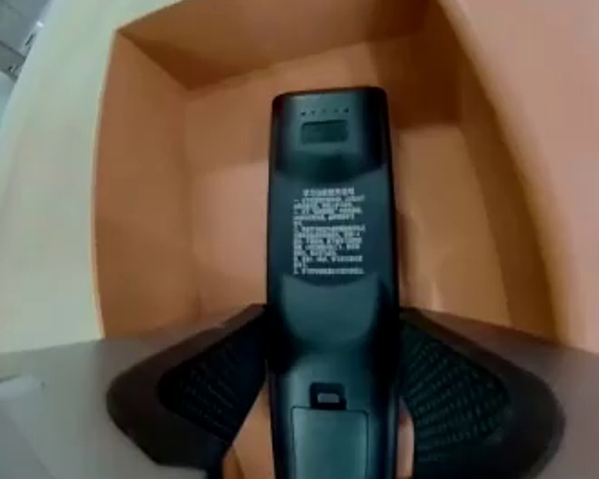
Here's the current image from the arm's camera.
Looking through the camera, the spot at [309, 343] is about 10.8cm away.
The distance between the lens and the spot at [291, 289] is 10.9cm.
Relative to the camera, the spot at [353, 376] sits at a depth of 10.5cm.
